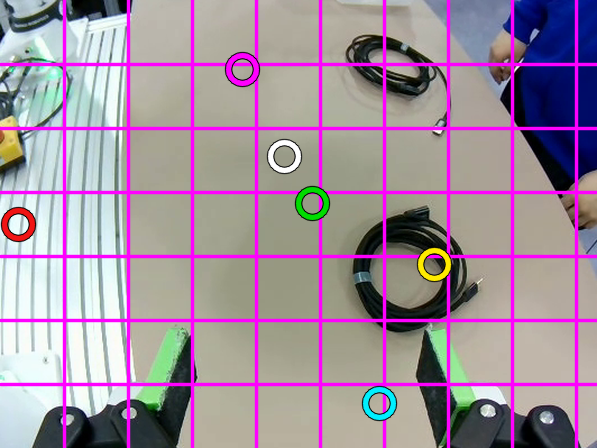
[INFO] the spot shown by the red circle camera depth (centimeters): 57
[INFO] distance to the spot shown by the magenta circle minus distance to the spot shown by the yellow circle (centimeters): 13
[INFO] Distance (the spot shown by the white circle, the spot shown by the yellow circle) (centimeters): 22
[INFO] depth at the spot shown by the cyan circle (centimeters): 37
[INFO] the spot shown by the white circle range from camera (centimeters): 50
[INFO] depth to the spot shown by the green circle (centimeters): 47
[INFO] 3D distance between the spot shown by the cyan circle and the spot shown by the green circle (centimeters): 23
